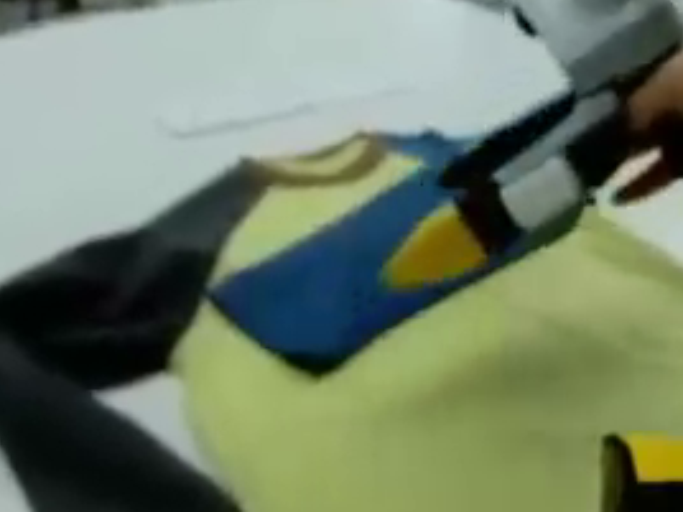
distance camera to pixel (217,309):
0.307 meters
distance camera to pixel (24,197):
0.391 meters
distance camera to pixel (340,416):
0.257 meters
